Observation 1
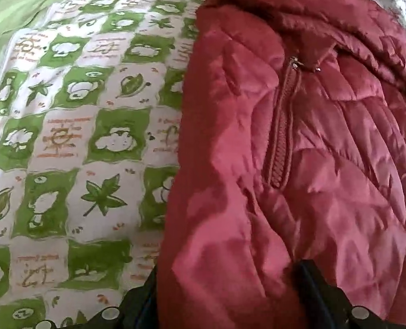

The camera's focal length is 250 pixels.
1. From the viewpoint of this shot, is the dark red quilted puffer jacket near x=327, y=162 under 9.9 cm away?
No.
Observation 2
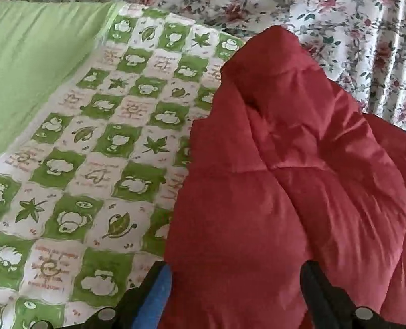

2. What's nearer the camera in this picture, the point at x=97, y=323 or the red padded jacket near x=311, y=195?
The point at x=97, y=323.
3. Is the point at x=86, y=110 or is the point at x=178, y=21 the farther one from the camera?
The point at x=178, y=21.
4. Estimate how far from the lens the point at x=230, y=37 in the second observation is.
33.4 cm.
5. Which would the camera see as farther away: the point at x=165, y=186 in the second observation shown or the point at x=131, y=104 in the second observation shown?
The point at x=131, y=104 in the second observation shown.
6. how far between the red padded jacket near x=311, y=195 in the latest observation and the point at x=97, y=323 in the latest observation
14.0 cm.
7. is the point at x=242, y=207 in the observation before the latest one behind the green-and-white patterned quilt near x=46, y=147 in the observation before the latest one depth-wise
No.
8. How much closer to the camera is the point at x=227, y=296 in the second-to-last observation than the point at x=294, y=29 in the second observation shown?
23.9 cm.
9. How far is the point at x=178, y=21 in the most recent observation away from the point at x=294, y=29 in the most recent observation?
16.9 cm.
